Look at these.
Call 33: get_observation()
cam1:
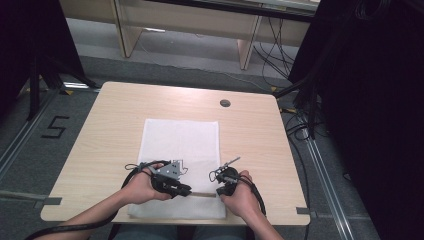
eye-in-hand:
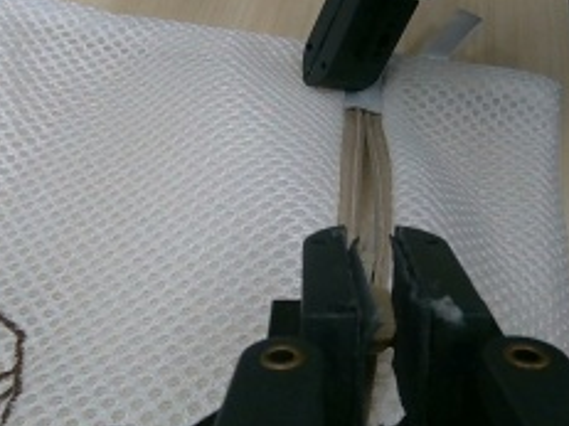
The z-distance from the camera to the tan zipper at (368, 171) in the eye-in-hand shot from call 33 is 17.5 cm.
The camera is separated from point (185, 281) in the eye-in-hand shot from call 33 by 15.3 cm.
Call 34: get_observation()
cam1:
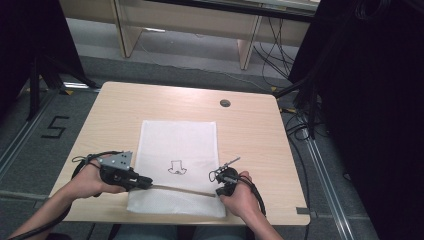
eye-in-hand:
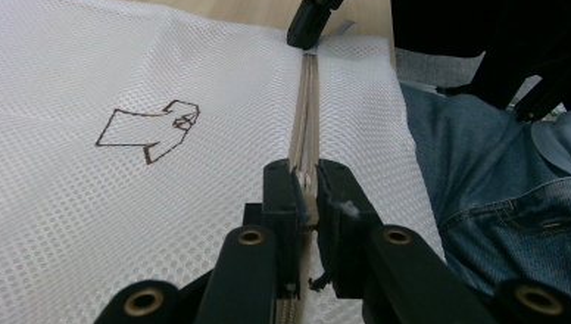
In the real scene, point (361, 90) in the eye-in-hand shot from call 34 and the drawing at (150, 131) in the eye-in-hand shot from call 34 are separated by 16.3 cm, point to point.
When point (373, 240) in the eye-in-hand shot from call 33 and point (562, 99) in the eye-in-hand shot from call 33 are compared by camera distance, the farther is point (562, 99) in the eye-in-hand shot from call 33.
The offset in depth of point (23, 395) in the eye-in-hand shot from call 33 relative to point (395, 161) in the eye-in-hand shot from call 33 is -4.3 cm.
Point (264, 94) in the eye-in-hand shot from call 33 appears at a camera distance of 19.4 cm.
